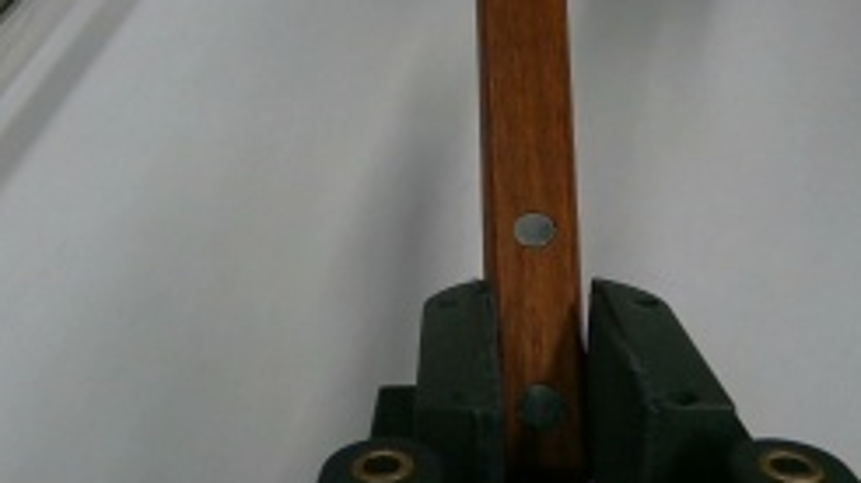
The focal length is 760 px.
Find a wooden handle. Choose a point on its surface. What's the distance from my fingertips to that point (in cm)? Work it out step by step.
Where the fingertips would meet: at (537, 347), depth ≈ 11.4 cm
Wooden handle: at (530, 232), depth ≈ 9.7 cm
Forward = object depth - fingertip depth = 9.7 - 11.4 = -1.7 cm
Right of the fingertips ≈ -0.2 cm
Down from the fingertips ≈ -1.6 cm
Distance = √(forward² + right² + down²) = √((-1.7)² + (-0.2)² + (-1.6)²) = 2.3 cm
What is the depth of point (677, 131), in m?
0.197
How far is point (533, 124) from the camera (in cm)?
10.4
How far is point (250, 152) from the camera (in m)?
0.186
